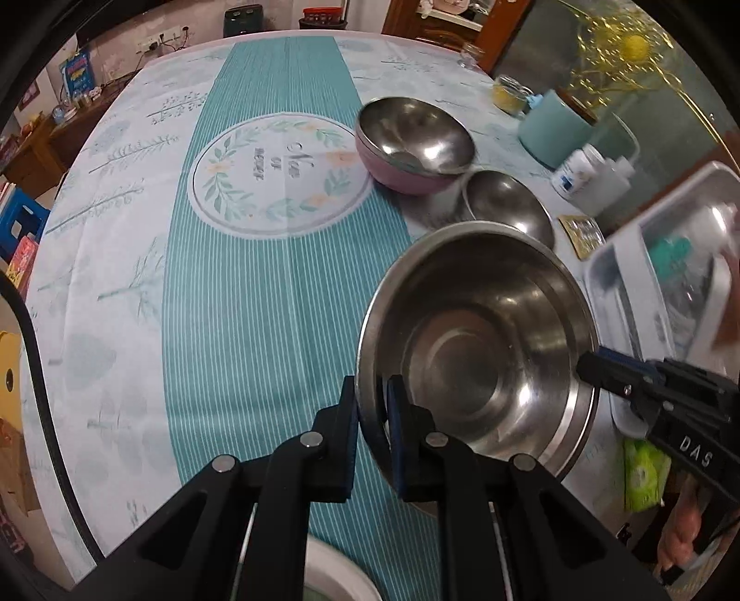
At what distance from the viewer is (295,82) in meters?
0.319

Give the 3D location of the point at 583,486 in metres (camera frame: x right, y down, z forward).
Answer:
(0.252, 0.203, 0.214)

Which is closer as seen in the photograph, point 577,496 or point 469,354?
point 469,354

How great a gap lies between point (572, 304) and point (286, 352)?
0.201 meters

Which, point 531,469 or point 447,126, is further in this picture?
point 447,126

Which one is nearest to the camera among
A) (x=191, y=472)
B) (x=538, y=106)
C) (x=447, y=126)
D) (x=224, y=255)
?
(x=191, y=472)

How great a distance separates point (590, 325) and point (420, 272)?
114 millimetres

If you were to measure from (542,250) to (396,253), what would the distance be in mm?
137

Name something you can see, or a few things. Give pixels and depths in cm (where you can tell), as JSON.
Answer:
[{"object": "wide steel bowl", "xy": [476, 352], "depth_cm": 16.5}, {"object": "white drying rack", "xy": [661, 259]}]

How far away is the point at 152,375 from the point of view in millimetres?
176

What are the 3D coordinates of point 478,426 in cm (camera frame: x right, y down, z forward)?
(6.8, 7.0, 15.7)

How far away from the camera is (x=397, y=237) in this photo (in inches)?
10.13

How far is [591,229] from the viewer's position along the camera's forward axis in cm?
33.4

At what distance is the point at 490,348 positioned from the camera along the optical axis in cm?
16.7

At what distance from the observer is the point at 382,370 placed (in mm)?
125

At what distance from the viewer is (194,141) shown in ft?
0.826

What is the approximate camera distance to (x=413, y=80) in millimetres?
380

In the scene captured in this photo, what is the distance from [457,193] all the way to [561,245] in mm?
164
